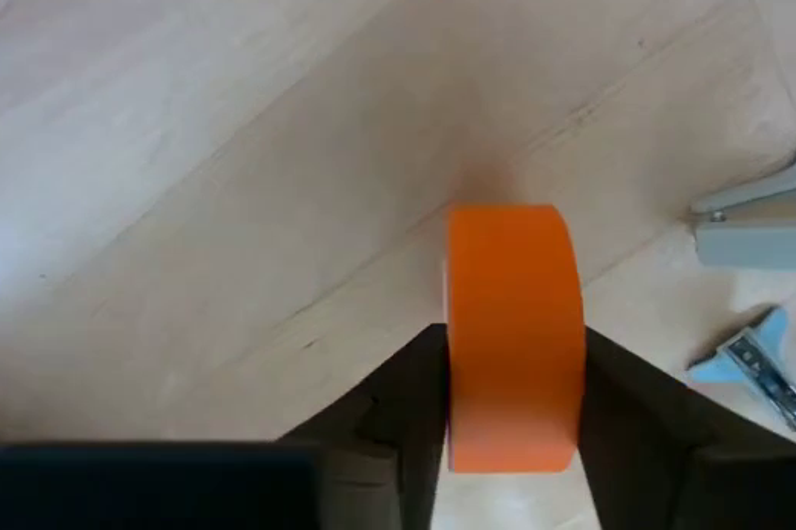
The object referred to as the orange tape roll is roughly 5 cm long.
